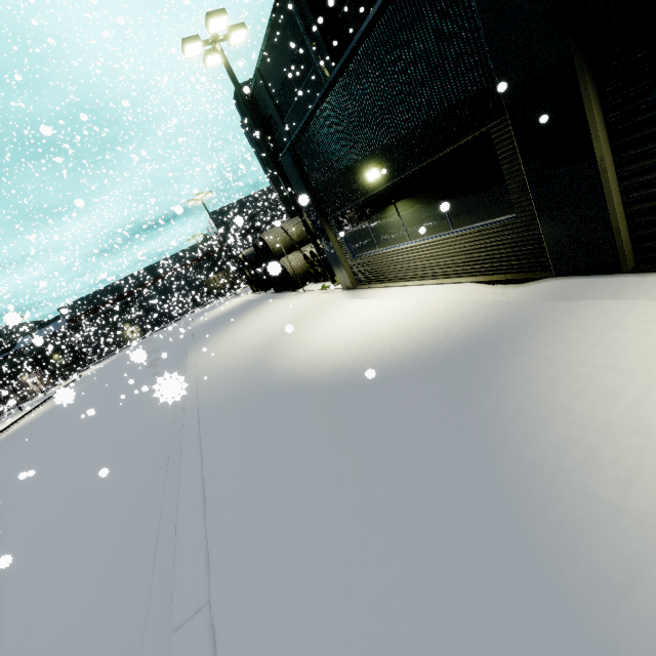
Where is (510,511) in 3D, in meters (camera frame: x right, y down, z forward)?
(1.22, 1.23, 2.19)

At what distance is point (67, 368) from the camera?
5812cm

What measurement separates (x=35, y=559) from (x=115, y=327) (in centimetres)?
6562

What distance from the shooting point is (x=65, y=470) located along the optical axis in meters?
8.76

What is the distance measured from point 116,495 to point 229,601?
15.1 ft

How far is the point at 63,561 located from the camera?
475cm

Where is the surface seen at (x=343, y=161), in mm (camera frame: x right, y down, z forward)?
(421, -4416, 8695)

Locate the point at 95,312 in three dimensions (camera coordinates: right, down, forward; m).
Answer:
(-42.05, -2.88, 59.41)

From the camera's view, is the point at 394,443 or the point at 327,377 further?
the point at 327,377

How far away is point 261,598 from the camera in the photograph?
8.11ft

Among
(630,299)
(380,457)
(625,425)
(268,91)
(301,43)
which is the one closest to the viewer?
(625,425)

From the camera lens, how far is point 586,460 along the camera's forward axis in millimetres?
2264

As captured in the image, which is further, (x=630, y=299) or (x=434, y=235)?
(x=434, y=235)

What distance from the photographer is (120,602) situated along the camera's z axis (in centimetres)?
348

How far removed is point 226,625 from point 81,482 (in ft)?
23.1

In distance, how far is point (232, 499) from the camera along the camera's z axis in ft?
12.3

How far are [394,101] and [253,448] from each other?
673 centimetres

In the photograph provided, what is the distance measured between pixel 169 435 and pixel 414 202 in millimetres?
7703

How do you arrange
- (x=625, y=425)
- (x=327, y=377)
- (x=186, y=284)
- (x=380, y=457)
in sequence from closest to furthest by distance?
1. (x=625, y=425)
2. (x=380, y=457)
3. (x=327, y=377)
4. (x=186, y=284)

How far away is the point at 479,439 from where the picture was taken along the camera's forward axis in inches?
113

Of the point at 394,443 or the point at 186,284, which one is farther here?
the point at 186,284

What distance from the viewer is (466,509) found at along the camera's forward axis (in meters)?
2.34

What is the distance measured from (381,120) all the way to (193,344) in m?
14.2
